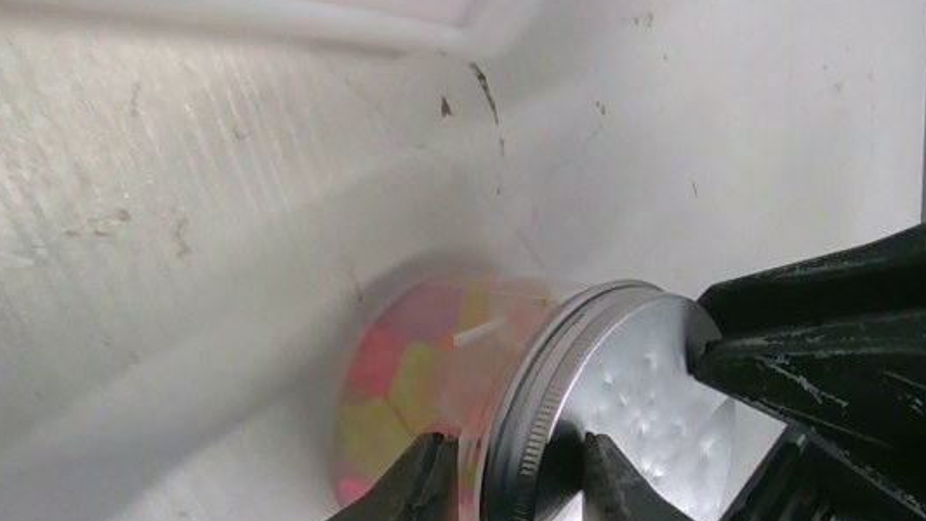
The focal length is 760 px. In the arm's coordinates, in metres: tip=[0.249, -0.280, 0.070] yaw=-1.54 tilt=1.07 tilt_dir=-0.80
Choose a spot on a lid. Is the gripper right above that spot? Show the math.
Lid: at (601, 384)
Spot straight below the gripper: (385, 414)
Gap right in the image ≈ 0.012 m
Gap up in the image ≈ 0.013 m
Image right, in the arm's axes = (cos(yaw), sin(yaw)) = (cos(-1.54), sin(-1.54)) = (0.031, -1.000)
Image up, in the arm's axes = (-sin(yaw), cos(yaw)) = (1.000, 0.031)
Move = gap right × image right + gap up × image up = 0.012 × (0.031, -1.000) + 0.013 × (1.000, 0.031) = (0.013, -0.012) m
New position = tip + move = (0.249, -0.280) + (0.013, -0.012) = (0.262, -0.292) m
Distance to move = √(0.013² + (-0.012)²) = 0.018 m
Lined up (within 0.02 m)? 0.018 < 0.02, so yes
